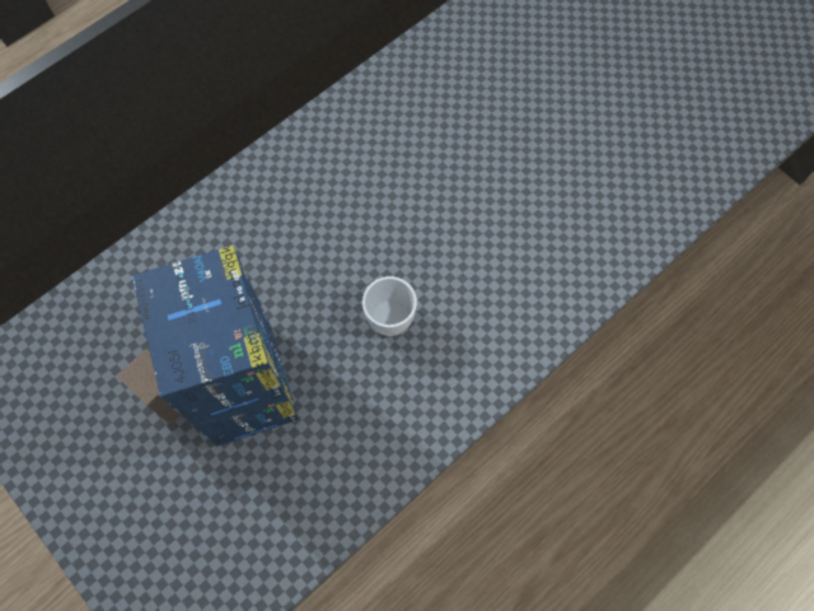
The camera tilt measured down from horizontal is 69°.
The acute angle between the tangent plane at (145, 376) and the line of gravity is 90°.
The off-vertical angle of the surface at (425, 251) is 90°.
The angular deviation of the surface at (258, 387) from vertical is 0°.
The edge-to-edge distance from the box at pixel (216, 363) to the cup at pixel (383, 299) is 119 mm.
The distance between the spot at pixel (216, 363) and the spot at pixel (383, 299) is 327 mm.
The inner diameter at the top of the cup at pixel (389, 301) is 62 mm.
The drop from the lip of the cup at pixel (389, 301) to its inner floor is 57 mm.
